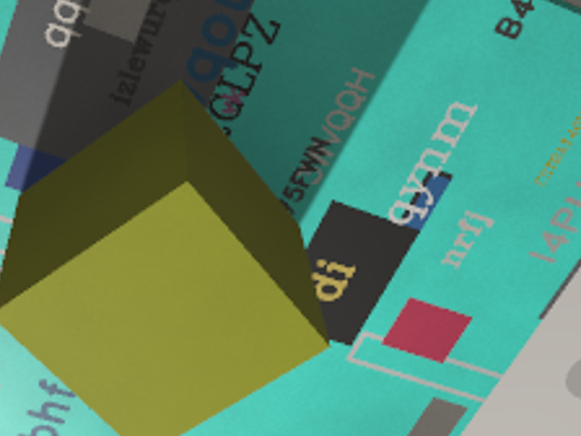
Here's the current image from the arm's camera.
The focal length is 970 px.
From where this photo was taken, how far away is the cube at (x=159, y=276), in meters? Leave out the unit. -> 0.172
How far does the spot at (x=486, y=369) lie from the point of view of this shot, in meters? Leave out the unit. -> 0.251
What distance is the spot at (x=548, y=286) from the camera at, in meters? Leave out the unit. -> 0.240
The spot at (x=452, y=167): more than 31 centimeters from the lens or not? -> No.
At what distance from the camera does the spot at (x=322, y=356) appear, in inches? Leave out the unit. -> 9.6
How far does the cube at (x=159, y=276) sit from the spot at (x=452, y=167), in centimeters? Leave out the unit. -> 7.9
